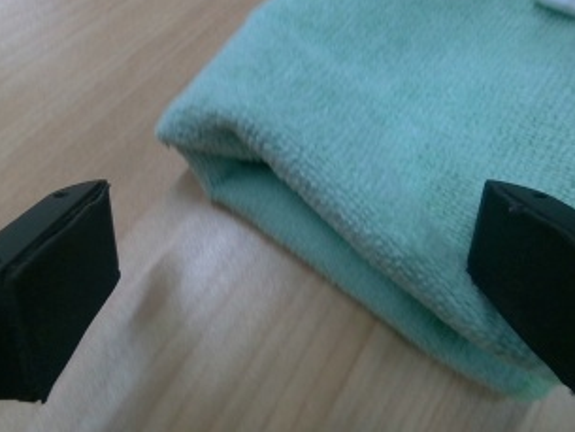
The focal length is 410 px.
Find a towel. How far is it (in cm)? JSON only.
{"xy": [391, 91], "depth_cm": 11.2}
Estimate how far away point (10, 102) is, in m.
0.14
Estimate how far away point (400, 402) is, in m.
0.11
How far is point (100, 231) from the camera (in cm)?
9.0
